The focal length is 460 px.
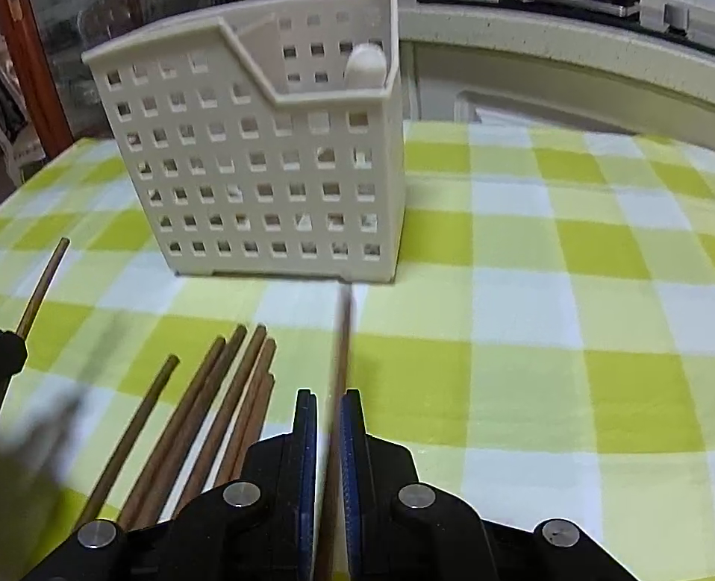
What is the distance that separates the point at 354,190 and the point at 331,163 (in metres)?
0.017

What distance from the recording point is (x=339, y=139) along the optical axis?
0.198 meters

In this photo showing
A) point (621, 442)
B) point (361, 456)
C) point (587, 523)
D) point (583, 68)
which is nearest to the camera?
point (361, 456)

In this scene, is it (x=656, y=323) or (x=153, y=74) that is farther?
(x=656, y=323)

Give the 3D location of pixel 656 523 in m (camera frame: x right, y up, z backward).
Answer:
(0.119, -0.090, -0.135)

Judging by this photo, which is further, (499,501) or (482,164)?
(482,164)

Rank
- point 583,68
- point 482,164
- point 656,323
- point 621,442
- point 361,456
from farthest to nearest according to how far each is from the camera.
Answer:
1. point 583,68
2. point 482,164
3. point 656,323
4. point 621,442
5. point 361,456

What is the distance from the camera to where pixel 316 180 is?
0.214m

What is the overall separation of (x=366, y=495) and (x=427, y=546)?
0.015 meters

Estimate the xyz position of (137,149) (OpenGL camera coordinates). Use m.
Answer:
(-0.115, 0.075, -0.215)

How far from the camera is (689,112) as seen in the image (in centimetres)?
35.8

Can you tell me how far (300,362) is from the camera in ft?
0.713

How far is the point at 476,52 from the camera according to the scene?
486 millimetres

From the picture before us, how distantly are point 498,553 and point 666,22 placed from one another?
59.3 cm

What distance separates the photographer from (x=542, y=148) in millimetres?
373

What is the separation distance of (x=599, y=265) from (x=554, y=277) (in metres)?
0.036

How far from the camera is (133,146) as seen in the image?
21.6 cm

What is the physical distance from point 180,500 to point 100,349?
0.386 feet

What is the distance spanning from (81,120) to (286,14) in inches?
43.71

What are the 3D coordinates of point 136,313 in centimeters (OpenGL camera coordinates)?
(-13.2, -1.4, -25.4)

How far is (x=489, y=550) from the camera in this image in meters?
0.061

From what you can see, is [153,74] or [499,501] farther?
[153,74]

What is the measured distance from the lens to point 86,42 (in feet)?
3.107
